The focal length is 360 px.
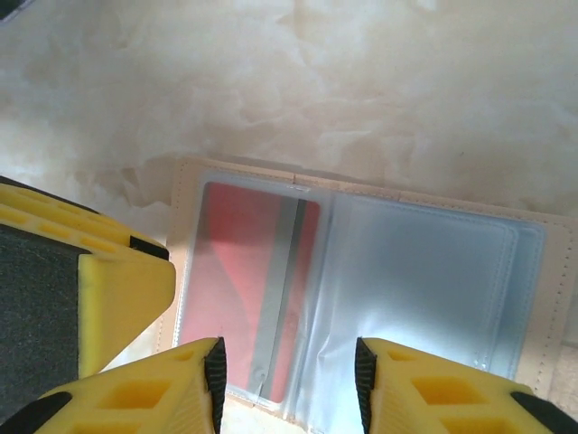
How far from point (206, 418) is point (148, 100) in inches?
6.19

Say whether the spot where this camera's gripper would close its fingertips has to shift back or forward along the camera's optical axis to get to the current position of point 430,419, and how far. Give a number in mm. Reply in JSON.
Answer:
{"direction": "back", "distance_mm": 38}

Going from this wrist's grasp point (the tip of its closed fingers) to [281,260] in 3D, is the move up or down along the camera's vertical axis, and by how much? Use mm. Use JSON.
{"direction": "up", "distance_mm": 19}

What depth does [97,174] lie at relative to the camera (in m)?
0.20

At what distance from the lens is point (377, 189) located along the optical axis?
13.8cm

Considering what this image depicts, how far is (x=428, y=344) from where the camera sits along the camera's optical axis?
12.8 centimetres

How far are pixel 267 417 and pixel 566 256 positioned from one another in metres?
0.13

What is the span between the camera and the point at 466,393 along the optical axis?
6.7cm

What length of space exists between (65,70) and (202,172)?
116 mm

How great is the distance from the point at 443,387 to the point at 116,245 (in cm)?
9.9

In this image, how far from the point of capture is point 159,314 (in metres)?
0.12

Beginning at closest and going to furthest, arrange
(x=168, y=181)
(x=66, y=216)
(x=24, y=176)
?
(x=66, y=216)
(x=168, y=181)
(x=24, y=176)

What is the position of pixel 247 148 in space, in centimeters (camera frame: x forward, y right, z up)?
(16.0, -1.9, 3.2)

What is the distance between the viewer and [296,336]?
14.6cm

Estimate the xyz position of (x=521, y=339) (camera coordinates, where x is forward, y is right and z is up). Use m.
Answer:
(0.120, 0.079, -0.041)

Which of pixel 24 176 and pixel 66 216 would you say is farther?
pixel 24 176

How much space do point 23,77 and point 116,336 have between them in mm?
207

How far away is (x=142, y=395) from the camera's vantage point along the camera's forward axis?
70mm

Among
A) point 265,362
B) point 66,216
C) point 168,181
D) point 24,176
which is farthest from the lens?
point 24,176

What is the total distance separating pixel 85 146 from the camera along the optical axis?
0.653 ft

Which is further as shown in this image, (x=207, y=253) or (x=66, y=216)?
(x=207, y=253)

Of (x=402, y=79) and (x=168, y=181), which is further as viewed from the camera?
(x=168, y=181)

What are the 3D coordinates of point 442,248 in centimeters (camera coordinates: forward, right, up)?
(12.7, 5.5, -1.0)

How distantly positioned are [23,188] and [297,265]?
10.6 centimetres

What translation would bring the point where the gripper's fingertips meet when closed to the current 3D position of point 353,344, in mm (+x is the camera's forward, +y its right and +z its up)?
(44, 24, -12)

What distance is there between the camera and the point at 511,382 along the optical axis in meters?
0.07

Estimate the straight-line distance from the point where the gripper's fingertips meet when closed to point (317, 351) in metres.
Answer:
0.05
